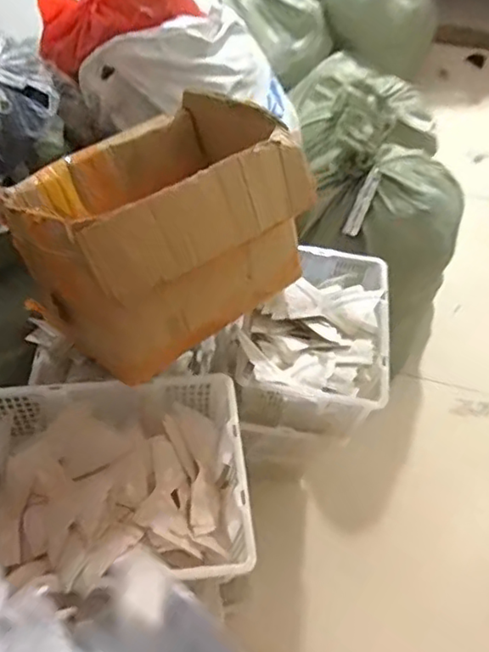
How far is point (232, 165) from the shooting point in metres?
0.960

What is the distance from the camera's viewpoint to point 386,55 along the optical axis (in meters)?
2.338

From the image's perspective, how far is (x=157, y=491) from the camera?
3.404ft

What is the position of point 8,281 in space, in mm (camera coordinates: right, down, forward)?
(-486, -92, 1263)

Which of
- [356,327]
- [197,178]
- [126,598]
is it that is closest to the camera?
[126,598]

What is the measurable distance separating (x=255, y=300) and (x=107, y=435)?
375mm

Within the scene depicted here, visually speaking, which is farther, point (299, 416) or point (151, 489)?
point (299, 416)

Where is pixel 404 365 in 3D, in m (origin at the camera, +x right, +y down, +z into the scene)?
(0.454, 0.114, 1.794)

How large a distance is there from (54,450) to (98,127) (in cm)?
69.8

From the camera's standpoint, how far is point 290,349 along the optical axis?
4.155 ft

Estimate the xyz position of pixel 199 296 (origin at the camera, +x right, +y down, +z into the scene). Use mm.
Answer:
(-79, -50, 1074)

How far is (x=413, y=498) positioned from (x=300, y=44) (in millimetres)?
1508

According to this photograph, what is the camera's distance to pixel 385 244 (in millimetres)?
1506

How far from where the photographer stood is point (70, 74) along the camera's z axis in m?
1.311

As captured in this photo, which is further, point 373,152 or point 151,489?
point 373,152

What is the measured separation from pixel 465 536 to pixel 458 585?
0.121 meters

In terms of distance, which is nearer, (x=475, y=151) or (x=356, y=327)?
(x=356, y=327)

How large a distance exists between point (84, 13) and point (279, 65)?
0.950 m

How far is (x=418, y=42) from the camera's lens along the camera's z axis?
2358 mm

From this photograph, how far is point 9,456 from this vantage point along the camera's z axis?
108.1cm

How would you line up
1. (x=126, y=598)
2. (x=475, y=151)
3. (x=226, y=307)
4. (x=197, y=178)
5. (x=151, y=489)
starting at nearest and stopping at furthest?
(x=126, y=598) < (x=197, y=178) < (x=151, y=489) < (x=226, y=307) < (x=475, y=151)

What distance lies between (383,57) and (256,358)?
1606 millimetres

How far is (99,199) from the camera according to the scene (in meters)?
1.228
